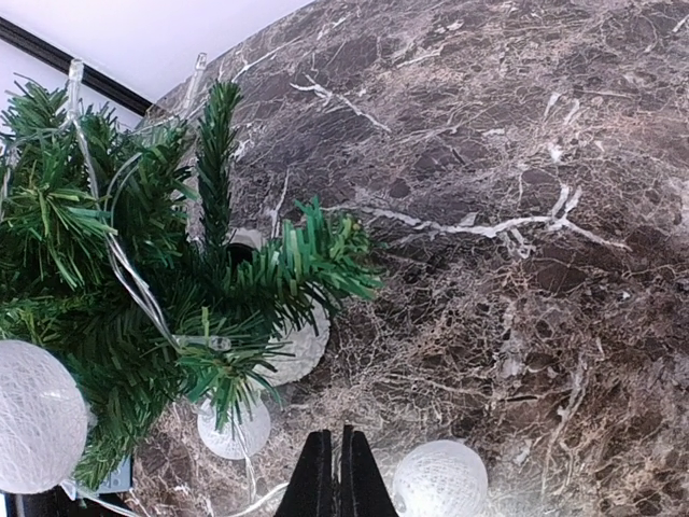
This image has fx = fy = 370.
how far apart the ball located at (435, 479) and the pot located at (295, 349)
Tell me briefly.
~12.2 cm
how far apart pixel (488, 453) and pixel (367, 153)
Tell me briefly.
~23.5 cm
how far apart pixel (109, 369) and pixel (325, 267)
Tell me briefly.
~9.7 cm
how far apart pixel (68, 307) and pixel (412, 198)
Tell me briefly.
~22.0 cm
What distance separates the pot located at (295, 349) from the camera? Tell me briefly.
Maybe 23.5 cm.
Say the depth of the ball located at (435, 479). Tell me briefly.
Close to 14.7 cm.
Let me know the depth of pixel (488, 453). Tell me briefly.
17.7 cm or so.
